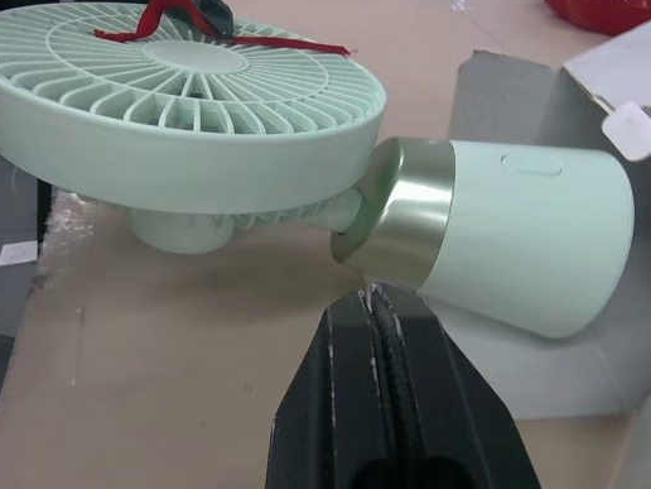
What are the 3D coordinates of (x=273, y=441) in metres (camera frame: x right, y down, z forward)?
(-0.007, 0.026, 0.063)

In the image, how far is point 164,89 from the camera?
0.497 ft

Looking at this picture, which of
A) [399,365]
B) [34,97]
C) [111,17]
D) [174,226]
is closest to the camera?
[399,365]

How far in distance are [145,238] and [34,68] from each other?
6.3 cm

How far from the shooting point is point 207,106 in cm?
14.4

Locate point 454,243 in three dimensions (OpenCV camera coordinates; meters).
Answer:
(0.046, 0.000, 0.173)

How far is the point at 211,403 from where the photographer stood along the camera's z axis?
198 millimetres

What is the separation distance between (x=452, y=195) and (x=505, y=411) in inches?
4.62

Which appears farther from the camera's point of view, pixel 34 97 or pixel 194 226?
pixel 194 226

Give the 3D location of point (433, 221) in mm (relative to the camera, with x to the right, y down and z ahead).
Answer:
(38, -8, 172)

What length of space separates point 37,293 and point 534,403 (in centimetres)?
23.6

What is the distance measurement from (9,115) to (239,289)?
0.436 feet

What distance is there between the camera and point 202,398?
0.655 ft

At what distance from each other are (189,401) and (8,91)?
12.8 cm

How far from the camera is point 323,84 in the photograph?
181 mm

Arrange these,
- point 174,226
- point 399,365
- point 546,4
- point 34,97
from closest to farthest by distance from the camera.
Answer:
1. point 399,365
2. point 34,97
3. point 174,226
4. point 546,4

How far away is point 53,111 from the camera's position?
0.123 metres

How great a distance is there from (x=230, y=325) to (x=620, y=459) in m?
0.168

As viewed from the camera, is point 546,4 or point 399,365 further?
point 546,4

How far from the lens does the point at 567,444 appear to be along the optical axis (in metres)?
0.185

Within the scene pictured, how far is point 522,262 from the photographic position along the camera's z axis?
17.5cm

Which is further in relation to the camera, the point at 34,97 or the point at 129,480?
the point at 129,480

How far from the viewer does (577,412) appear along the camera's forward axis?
0.639 ft
